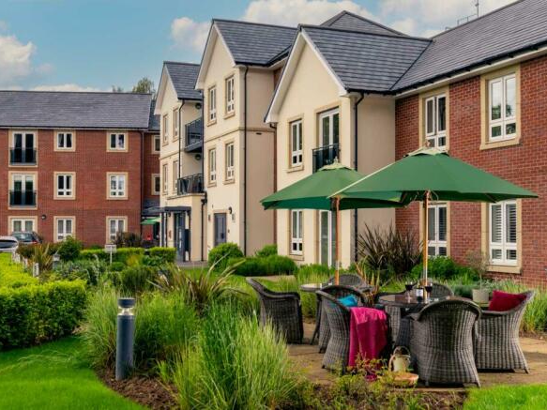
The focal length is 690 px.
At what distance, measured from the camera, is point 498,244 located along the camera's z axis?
1657 cm

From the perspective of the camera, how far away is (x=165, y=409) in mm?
6767

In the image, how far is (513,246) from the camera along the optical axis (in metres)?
16.1

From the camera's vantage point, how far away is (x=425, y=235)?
30.4 ft

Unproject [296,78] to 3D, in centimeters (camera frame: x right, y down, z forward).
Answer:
(77, -431, 2344)

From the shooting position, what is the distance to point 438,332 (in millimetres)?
7326

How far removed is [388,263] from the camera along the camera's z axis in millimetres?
17512

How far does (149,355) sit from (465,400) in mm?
3783

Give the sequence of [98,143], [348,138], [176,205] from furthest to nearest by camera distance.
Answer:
[98,143]
[176,205]
[348,138]

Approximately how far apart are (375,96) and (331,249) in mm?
4926

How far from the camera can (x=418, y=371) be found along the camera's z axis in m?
7.53

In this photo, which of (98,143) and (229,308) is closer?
(229,308)

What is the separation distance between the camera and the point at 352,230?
20.0 meters

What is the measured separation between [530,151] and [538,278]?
286cm

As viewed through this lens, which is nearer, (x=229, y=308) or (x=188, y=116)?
(x=229, y=308)

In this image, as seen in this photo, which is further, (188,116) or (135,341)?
(188,116)

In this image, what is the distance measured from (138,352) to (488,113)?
11814mm

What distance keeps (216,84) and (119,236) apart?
10963mm

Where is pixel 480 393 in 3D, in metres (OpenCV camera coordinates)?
(2.11, 1.92, 6.99)

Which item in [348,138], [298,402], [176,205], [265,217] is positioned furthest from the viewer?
[176,205]

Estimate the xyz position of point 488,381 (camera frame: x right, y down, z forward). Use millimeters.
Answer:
(2382, 1955, 7630)

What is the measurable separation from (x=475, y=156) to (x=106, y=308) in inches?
449

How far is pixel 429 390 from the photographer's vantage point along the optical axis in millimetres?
7174
